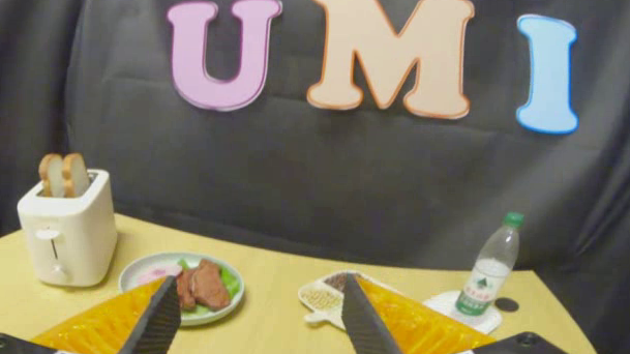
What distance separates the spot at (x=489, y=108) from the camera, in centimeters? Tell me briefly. I'd estimate 64.4 centimetres.
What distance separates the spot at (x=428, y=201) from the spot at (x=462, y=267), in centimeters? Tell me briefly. Close to 21.1 centimetres.
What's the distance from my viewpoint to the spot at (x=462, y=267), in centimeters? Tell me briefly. 72.4 centimetres or so.
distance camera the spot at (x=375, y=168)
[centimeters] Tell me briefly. Maybe 71.8 centimetres.
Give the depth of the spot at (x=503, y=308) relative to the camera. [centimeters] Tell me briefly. Close to 49.0 centimetres.
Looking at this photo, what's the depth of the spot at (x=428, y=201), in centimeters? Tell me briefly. 71.2 centimetres, roughly.
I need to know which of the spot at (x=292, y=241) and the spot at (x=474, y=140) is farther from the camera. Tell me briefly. The spot at (x=292, y=241) is further.
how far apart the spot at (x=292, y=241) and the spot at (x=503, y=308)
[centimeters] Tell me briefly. My estimate is 50.4 centimetres.
